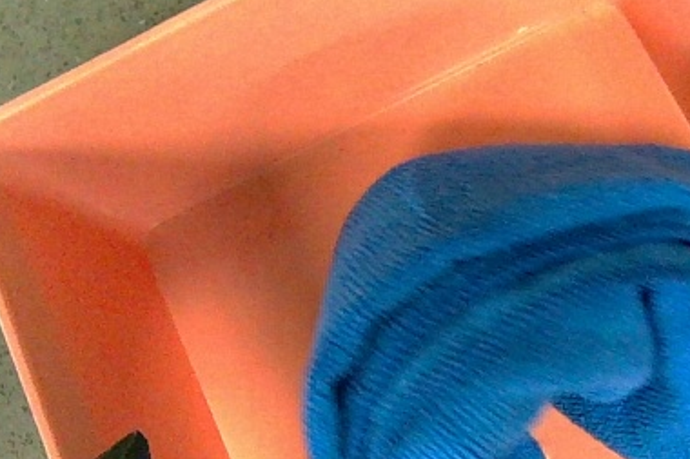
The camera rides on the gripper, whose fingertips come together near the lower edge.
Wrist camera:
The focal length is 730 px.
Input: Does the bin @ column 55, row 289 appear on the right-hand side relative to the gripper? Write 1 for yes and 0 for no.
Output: 0
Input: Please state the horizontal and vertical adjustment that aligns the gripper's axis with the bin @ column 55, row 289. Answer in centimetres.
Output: 11.4 centimetres to the left, 4.5 centimetres down
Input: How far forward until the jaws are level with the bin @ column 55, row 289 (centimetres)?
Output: about 12.7 centimetres
